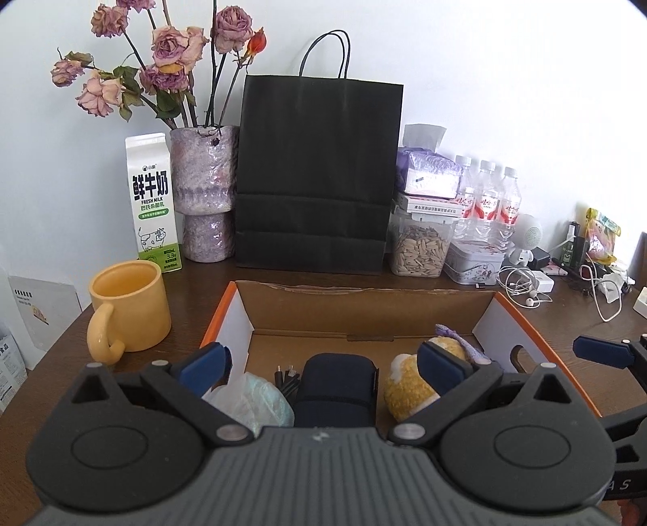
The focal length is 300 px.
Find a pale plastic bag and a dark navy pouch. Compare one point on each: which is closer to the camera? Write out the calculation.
Pale plastic bag: at (254, 400), depth ≈ 17.9 cm
Dark navy pouch: at (337, 390), depth ≈ 24.1 cm
Depths: 17.9 < 24.1
Answer: pale plastic bag
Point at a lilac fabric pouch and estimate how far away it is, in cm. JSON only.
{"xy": [461, 342], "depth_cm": 25.5}
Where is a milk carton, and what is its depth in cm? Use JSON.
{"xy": [153, 206], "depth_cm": 41.3}
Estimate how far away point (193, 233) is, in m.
0.493
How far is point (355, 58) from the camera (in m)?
0.459
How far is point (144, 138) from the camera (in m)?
0.384
